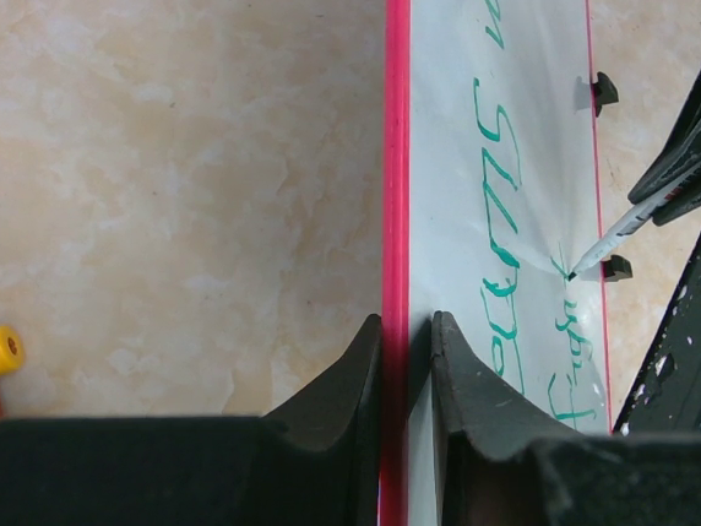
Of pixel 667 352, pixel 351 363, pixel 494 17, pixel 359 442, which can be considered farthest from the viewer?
pixel 667 352

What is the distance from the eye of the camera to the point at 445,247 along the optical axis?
0.512 ft

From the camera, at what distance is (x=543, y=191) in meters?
0.26

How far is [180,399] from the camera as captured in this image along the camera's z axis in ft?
1.13

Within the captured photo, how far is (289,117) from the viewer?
1.263ft

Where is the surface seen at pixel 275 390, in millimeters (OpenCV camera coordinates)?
(-48, 83, 353)

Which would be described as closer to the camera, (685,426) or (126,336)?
(126,336)

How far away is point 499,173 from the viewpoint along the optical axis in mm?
203

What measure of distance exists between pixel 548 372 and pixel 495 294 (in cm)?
7.6

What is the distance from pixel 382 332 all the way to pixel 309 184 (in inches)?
10.43

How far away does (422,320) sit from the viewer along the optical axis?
138 mm

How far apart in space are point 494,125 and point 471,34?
35mm

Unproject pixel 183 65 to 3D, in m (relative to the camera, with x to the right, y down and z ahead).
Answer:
(-0.115, -0.137, 0.380)

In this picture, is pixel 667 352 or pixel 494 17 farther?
pixel 667 352

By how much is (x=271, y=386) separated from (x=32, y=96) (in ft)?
0.80

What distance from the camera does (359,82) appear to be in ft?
1.30

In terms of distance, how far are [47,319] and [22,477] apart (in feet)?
1.14

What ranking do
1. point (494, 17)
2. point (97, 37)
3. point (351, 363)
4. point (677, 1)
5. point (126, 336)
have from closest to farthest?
point (351, 363) → point (494, 17) → point (126, 336) → point (97, 37) → point (677, 1)

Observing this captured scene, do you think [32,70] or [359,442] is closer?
[359,442]

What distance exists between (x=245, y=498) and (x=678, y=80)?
544 millimetres

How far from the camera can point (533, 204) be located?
24.1cm

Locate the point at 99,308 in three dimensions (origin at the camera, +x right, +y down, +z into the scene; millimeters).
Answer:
(-154, 28, 346)

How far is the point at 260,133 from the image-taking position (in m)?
0.38
